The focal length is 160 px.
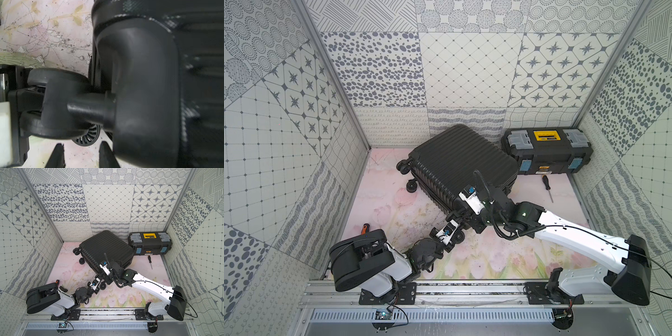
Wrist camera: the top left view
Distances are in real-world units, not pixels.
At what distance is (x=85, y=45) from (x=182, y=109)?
26.1 cm

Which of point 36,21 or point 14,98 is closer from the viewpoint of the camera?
point 14,98

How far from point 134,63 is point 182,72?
0.021m

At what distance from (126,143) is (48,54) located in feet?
0.913

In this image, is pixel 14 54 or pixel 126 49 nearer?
pixel 126 49

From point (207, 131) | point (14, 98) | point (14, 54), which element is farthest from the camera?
point (14, 54)

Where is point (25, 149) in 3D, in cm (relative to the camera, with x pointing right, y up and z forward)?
(-9.2, -6.6, 16.1)

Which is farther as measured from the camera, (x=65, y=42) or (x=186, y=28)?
(x=65, y=42)

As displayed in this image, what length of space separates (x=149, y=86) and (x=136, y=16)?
35mm

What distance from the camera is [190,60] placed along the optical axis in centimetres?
8.1

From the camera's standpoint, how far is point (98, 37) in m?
0.101

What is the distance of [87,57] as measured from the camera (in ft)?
1.011

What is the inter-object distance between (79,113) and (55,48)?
0.799ft

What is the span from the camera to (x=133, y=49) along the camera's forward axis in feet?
0.282

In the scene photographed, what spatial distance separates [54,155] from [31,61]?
0.274 meters

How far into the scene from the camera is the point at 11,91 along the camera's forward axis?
150 millimetres

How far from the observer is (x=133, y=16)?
0.282 ft

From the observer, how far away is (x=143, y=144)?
0.275 feet

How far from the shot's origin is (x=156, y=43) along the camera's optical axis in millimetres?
82

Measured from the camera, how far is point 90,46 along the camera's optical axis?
1.025 feet

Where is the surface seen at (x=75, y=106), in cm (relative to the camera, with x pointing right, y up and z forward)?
(-2.5, -1.4, 10.7)

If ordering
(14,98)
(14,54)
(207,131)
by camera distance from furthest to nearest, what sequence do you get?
(14,54) → (14,98) → (207,131)

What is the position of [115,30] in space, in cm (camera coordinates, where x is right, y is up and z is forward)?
(0.2, 2.9, 8.9)
